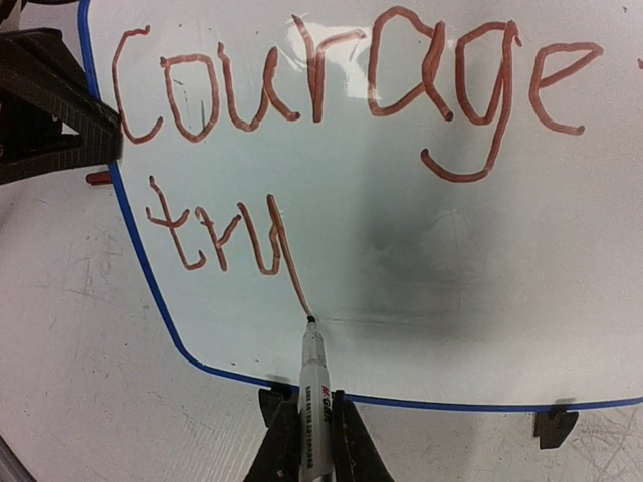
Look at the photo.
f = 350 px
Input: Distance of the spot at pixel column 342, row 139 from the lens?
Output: That's 10 cm.
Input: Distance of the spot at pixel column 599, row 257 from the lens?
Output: That's 10 cm.
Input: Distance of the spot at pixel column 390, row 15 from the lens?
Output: That's 8 cm.
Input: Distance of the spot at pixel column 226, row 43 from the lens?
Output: That's 9 cm.
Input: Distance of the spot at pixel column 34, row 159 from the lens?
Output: That's 11 cm.
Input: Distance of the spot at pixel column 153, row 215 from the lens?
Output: That's 14 cm.
